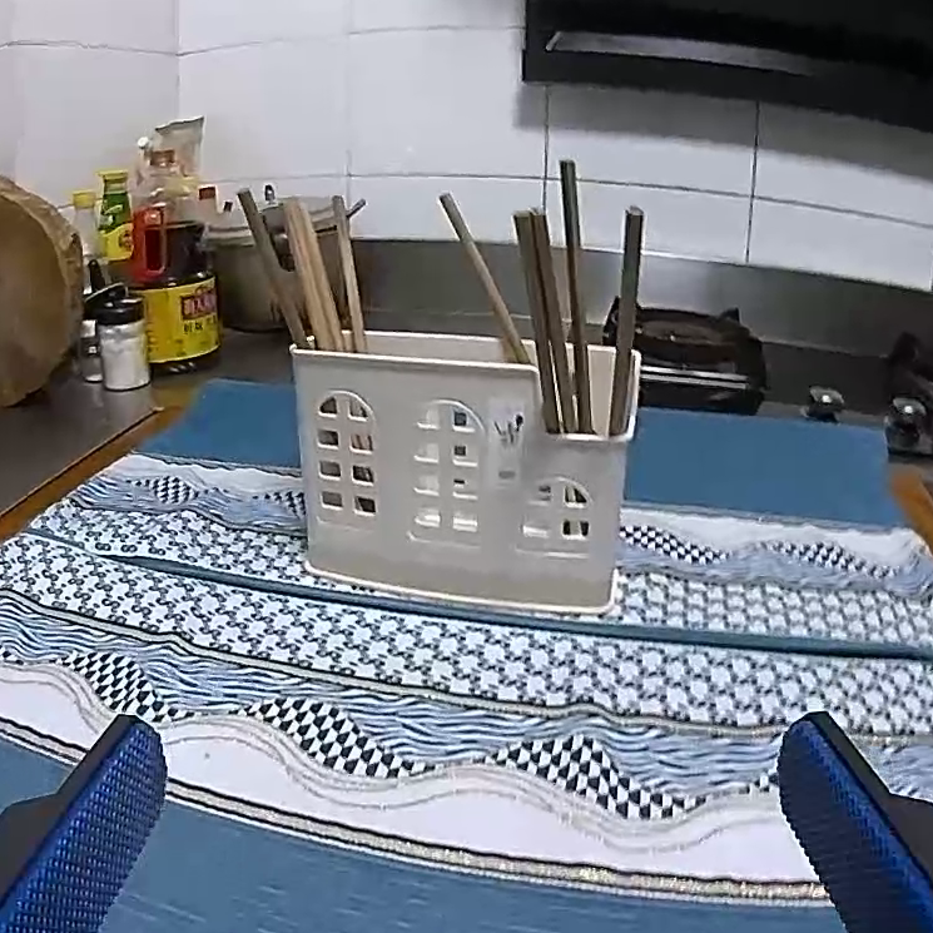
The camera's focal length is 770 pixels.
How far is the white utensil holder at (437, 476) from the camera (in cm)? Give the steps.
True size ≈ 18.6 cm
Edges: (301, 453), (623, 483)
Size in pixels = √((623 − 301)² + (483 − 453)²) = 323 px
Distance from the camera = focal length × true size ÷ size in pixels = 770 × 18.6 ÷ 323 = 44.3 cm
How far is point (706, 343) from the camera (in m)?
0.920
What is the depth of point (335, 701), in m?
0.381
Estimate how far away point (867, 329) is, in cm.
109.8
